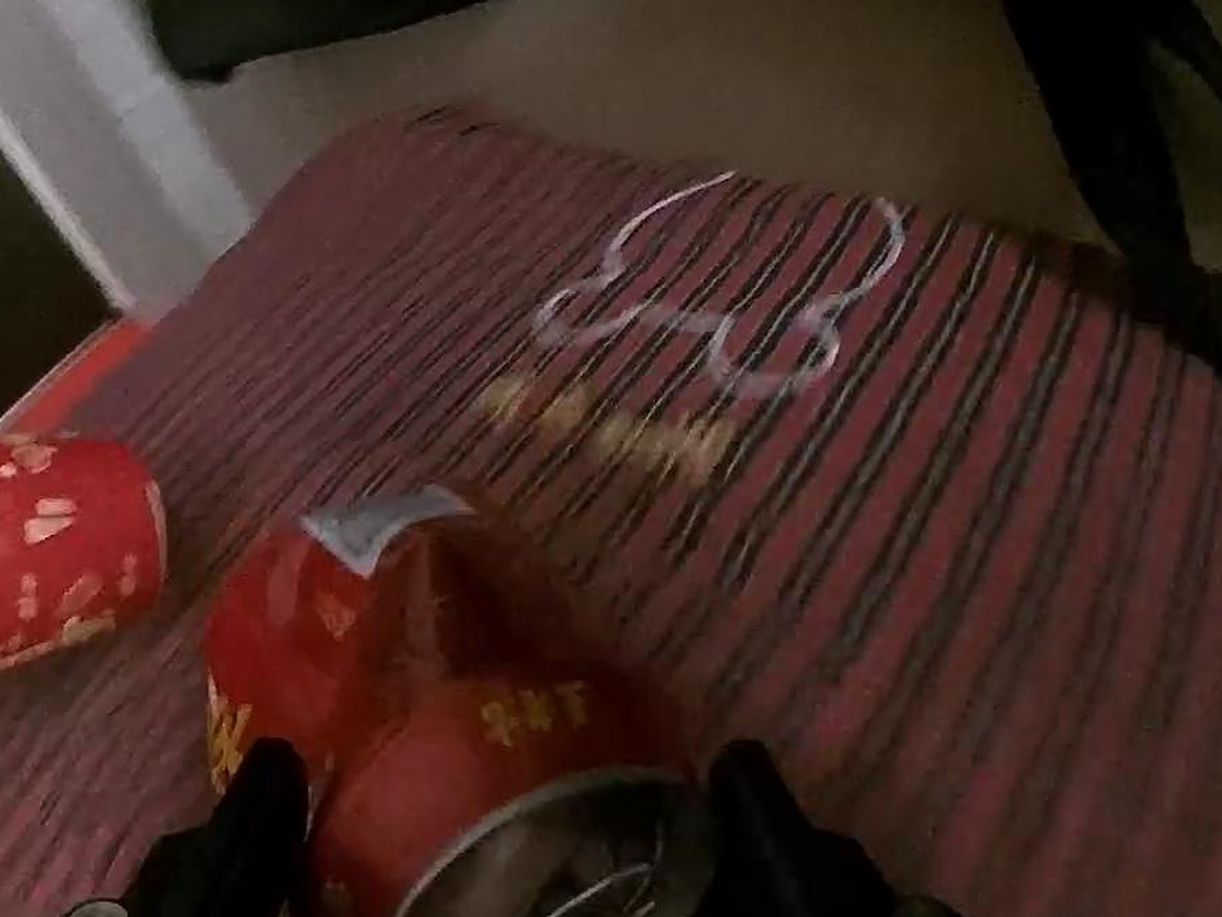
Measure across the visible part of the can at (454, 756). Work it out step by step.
Actual size ≈ 4.7 cm
Edges: (305, 881), (586, 647)
Size in the image = √((586 − 305)² + (881 − 647)²) = 366 px
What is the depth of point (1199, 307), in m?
0.153
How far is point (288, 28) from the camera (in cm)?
37.0
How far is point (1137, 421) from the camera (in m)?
0.154
